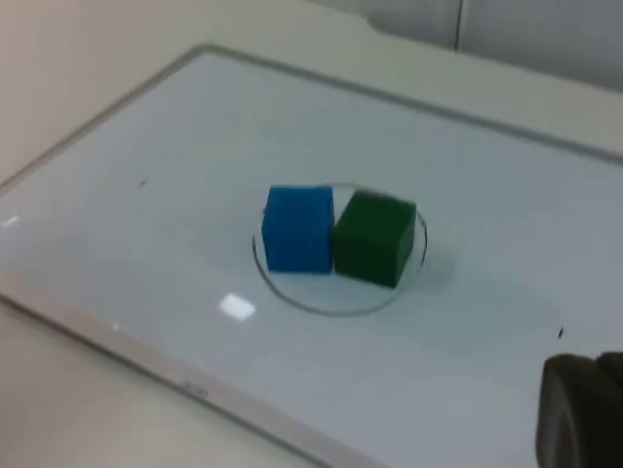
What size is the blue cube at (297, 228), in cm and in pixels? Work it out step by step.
Real span: about 6.5 cm
Endpoints: (296, 272), (299, 187)
Span in pixels = sqrt((299 - 296)^2 + (272 - 187)^2) = 85 px
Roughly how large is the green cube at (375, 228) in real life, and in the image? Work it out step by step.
Real span: about 6.4 cm
Endpoints: (362, 279), (385, 196)
Span in pixels = sqrt((385 - 362)^2 + (279 - 196)^2) = 86 px
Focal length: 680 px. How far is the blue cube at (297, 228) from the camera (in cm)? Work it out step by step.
Depth = focal length * real span / span in pixels = 680 * 6.5 / 85 = 52.0 cm
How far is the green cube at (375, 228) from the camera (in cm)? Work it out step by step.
Depth = focal length * real span / span in pixels = 680 * 6.4 / 86 = 50.6 cm
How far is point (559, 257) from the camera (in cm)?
53.4
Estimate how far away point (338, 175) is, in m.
0.618
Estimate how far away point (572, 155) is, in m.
0.629
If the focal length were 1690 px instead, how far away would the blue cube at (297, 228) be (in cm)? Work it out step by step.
Depth = focal length * real span / span in pixels = 1690 * 6.5 / 85 = 129.2 cm
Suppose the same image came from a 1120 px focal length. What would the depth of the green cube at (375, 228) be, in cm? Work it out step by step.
Depth = focal length * real span / span in pixels = 1120 * 6.4 / 86 = 83.3 cm
